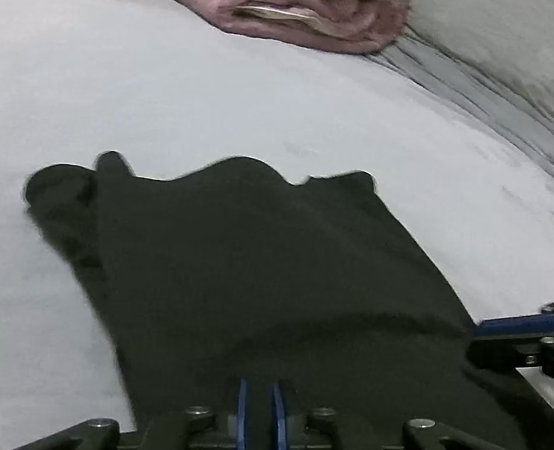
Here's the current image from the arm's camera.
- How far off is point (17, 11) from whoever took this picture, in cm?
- approx. 65.7 centimetres
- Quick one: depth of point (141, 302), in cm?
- approx. 20.1 centimetres
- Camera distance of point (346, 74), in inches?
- approx. 32.5 inches
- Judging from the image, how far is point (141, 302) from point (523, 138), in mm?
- approx. 850 millimetres
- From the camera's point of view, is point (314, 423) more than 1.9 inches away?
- yes
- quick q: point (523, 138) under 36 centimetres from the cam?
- no
